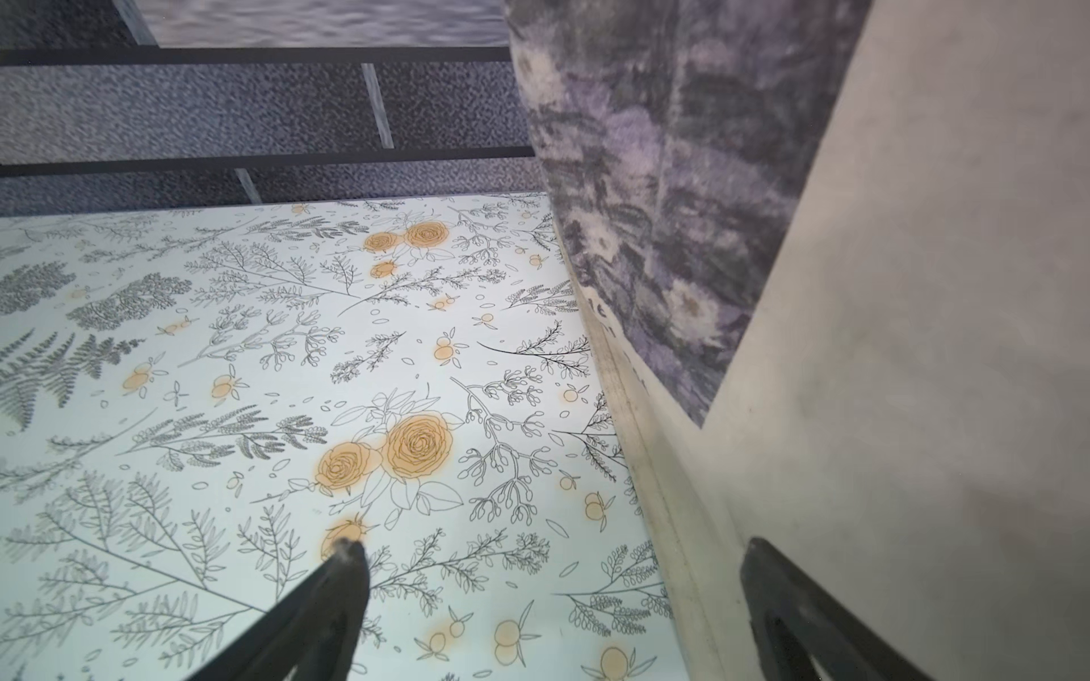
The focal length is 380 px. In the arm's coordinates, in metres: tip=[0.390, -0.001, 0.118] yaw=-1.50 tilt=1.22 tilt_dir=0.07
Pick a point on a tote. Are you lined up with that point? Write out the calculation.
Tote: at (884, 353)
Going straight down, the gripper lands at: (550, 634)
Offset right in the image ≈ 0.066 m
Offset up in the image ≈ 0.023 m
Image right, in the arm's axes = (cos(yaw), sin(yaw)) = (cos(-1.50), sin(-1.50)) = (0.071, -0.997)
Image up, in the arm's axes = (-sin(yaw), cos(yaw)) = (0.997, 0.071)
Move = offset right * image right + offset up * image up = 0.066 * (0.071, -0.997) + 0.023 * (0.997, 0.071) = (0.028, -0.064) m
Goal = tip + move = (0.390, -0.001) + (0.028, -0.064) = (0.418, -0.065) m
Length of the move = sqrt(0.028^2 + (-0.064)^2) = 0.070 m
Lined up (within 0.02 m)? 0.070 >= 0.02, so no
